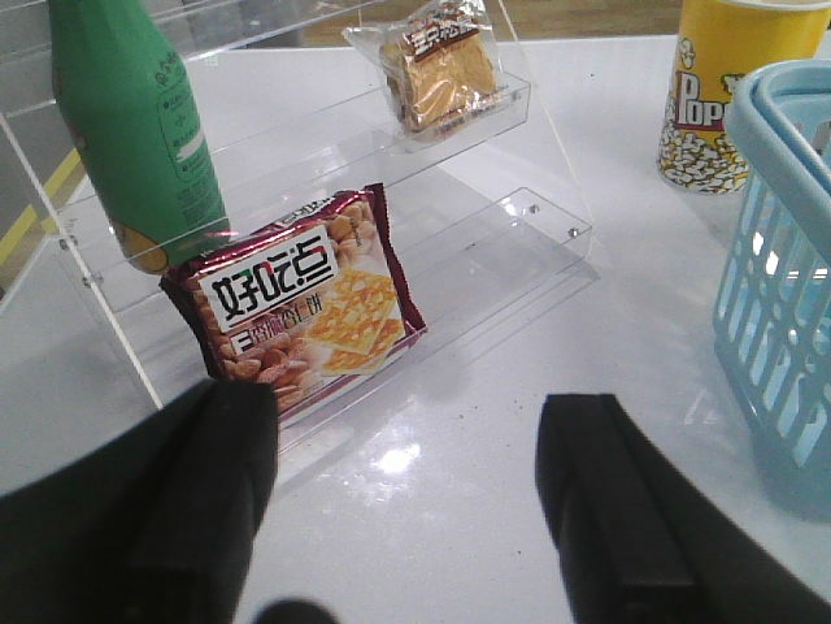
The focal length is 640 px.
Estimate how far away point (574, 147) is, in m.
0.666
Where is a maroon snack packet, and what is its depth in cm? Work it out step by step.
Pixel: (301, 308)
Opposite edges: (203, 355), (399, 265)
Size in pixels = sqrt((399 - 203)**2 + (355 - 265)**2) = 216 px
Real size ~ 13.7 cm
Depth = focal length * real size / size in pixels = 640 * 13.7 / 216 = 40.6 cm
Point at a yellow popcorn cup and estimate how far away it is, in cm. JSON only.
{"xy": [731, 38], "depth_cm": 49.2}
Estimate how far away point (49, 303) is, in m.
0.519
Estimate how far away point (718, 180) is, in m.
0.582
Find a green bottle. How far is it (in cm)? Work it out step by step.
Pixel: (120, 77)
Opposite edges: (77, 147), (193, 98)
Size in pixels = sqrt((193 - 77)**2 + (147 - 98)**2) = 126 px
Real size ~ 6.3 cm
Depth = focal length * real size / size in pixels = 640 * 6.3 / 126 = 32.0 cm
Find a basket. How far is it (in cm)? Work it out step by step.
Pixel: (771, 317)
Opposite edges: (772, 65), (772, 471)
Size in pixels = 471 - 65 = 406 px
Real size ~ 23.9 cm
Depth = focal length * real size / size in pixels = 640 * 23.9 / 406 = 37.7 cm
